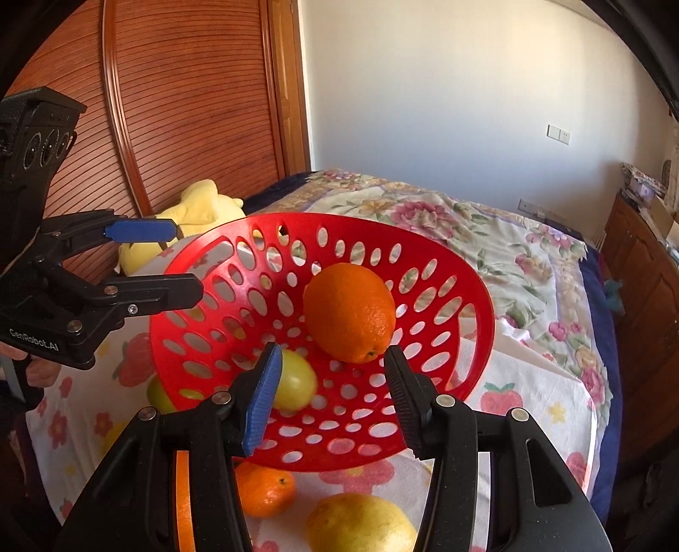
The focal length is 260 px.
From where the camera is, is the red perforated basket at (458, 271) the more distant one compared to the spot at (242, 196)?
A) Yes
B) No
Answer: B
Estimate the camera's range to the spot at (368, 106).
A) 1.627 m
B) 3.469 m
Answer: A
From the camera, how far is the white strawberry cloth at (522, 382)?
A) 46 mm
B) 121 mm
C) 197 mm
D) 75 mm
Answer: C
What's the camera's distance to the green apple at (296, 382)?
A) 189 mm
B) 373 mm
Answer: A
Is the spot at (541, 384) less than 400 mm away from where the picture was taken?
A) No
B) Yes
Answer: B
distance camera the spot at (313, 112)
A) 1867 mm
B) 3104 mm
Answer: A
